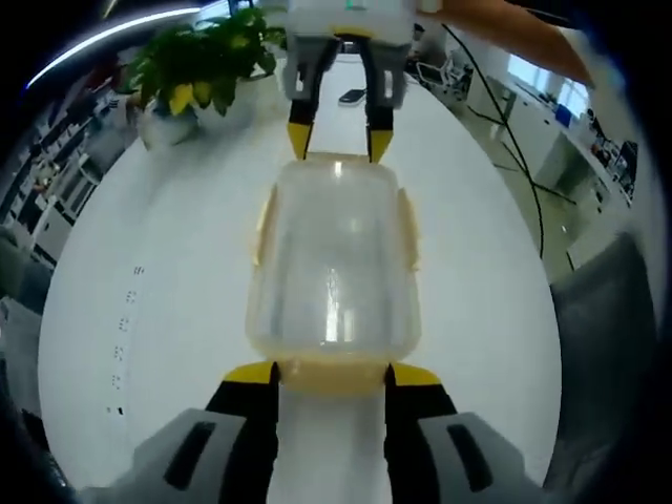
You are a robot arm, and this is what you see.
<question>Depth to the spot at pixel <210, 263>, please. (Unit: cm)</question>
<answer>The depth is 23.7 cm.</answer>
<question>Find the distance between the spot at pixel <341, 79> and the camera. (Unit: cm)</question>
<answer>I'd say 58.6 cm.</answer>
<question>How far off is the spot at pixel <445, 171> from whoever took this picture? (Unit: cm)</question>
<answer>Looks like 30.7 cm.</answer>
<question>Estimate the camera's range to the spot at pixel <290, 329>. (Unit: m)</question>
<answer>0.136 m.</answer>
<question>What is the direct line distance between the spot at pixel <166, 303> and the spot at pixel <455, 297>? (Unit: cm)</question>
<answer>Straight line: 33.2 cm.</answer>
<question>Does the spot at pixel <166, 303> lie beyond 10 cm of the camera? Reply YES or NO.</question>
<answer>YES</answer>
